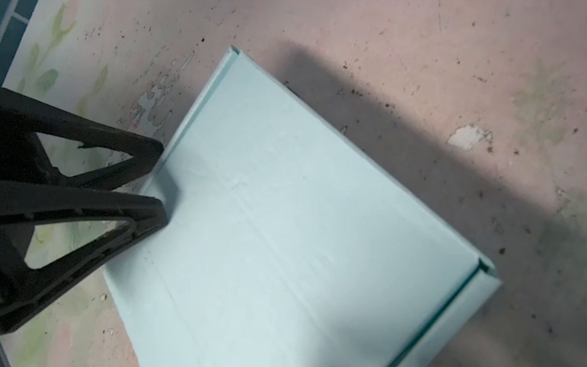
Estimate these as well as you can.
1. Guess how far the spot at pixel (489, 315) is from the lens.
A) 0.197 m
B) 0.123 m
B) 0.123 m
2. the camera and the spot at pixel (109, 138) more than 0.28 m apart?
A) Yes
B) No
B) No
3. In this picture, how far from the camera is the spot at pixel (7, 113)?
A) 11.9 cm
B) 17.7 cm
B) 17.7 cm
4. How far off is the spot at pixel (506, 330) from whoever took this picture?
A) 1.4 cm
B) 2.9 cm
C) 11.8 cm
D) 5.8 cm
C) 11.8 cm
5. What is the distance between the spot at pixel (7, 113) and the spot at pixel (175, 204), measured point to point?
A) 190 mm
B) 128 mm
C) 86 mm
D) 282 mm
C) 86 mm
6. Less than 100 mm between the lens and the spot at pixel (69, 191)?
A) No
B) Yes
A) No
